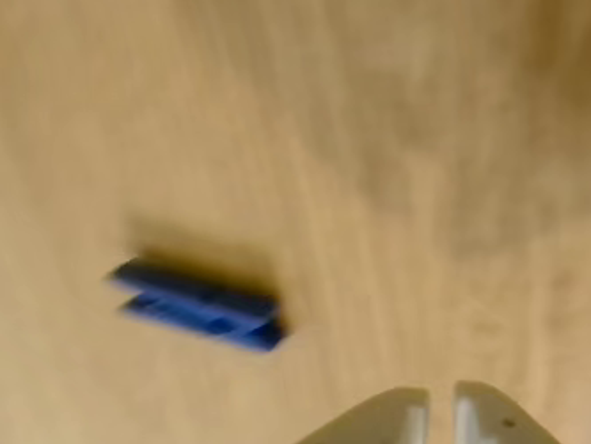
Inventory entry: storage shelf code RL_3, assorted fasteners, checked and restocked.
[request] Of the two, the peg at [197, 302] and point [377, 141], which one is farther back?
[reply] The peg at [197, 302]
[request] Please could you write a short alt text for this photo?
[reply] Blurry close-up of a clothes peg on a pale wooden surface near a gripper.
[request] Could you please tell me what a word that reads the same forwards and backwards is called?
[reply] Such a word is called a palindrome.
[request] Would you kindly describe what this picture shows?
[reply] A slightly blurry view looks down at a small clip-like object resting on a wood-grained surface, with the tips of a gripper at the bottom edge.
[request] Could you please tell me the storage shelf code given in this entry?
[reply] The storage shelf code is RL_3.
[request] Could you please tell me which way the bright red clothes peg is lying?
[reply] The peg is actually blue rather than red, and it lies at a slight slant on its side.
